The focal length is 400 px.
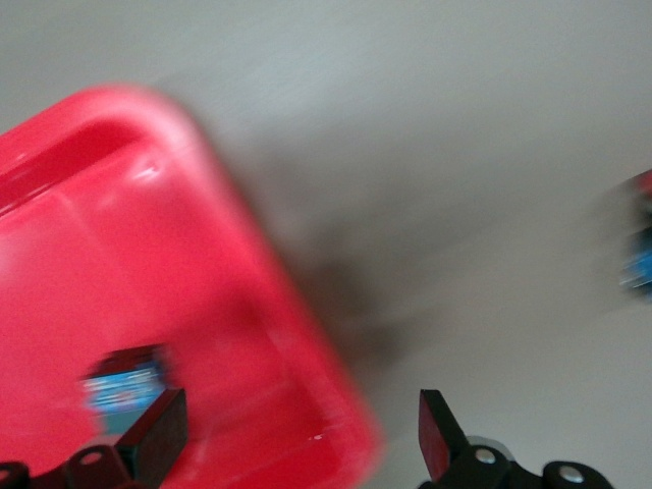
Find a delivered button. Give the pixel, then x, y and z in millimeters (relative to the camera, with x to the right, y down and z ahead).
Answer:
(126, 379), at (-112, 72, 218)

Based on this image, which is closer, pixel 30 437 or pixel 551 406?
pixel 30 437

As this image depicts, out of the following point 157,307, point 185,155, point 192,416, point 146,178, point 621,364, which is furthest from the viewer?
point 621,364

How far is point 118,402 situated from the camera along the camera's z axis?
0.221m

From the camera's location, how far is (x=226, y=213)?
188 mm

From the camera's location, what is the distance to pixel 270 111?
0.669 feet

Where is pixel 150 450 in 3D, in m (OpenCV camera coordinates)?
(-0.055, 0.062, 0.120)

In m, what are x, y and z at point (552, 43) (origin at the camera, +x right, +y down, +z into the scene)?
(0.118, -0.108, 0.206)

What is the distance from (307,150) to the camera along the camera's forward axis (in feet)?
0.692

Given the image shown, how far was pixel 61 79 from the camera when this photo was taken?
0.630ft

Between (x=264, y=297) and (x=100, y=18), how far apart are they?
0.161 m

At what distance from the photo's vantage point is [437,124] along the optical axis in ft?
0.699

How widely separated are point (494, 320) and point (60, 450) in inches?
11.24

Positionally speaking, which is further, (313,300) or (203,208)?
(313,300)

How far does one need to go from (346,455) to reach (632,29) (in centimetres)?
28.5

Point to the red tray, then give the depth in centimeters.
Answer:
(101, 255), 21.5 centimeters

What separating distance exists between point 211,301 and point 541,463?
26.2cm

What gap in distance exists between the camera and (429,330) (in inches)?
9.73

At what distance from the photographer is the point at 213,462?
0.257 m
